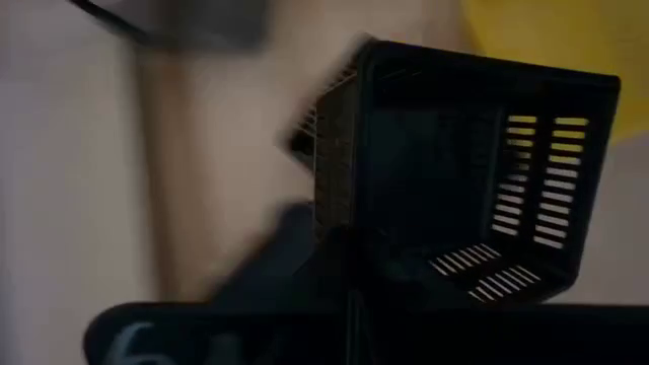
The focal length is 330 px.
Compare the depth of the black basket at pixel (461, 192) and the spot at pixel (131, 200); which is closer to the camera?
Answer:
The black basket at pixel (461, 192)
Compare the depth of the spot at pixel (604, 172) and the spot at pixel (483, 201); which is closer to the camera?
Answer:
The spot at pixel (483, 201)
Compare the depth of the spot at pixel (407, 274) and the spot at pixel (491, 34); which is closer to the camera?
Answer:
The spot at pixel (407, 274)
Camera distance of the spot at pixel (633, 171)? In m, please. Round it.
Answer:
0.26 m
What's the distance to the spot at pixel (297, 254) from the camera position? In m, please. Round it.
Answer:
0.32 m
